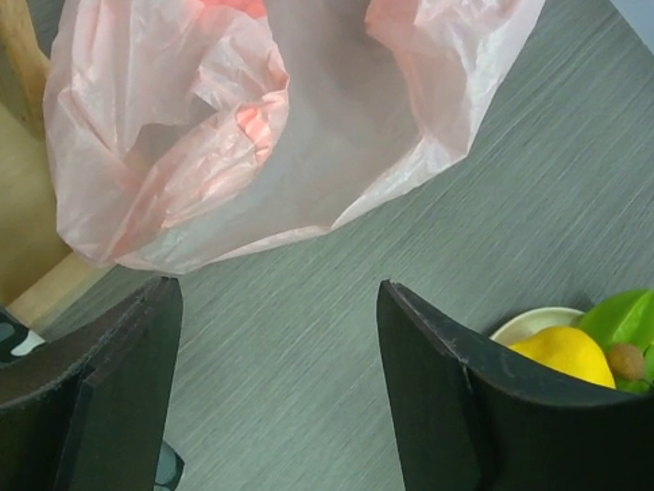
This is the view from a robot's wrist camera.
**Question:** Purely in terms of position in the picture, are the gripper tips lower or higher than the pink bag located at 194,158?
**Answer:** Lower.

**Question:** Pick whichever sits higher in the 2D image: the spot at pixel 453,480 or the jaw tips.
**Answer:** The jaw tips.

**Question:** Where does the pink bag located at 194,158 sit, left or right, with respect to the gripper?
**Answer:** Left.

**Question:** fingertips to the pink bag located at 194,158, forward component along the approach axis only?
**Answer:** 8.9 cm.

